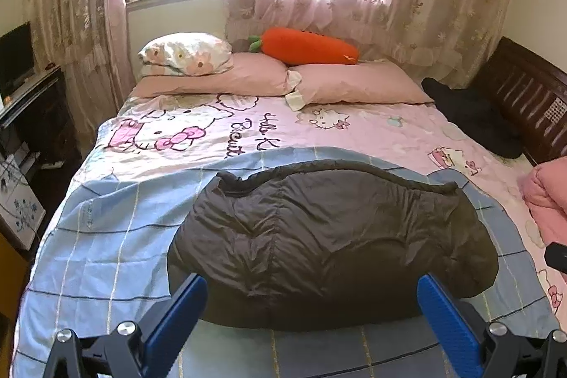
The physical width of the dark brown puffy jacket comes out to 28.6 cm.
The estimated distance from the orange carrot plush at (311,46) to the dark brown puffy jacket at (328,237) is 103.0 cm.
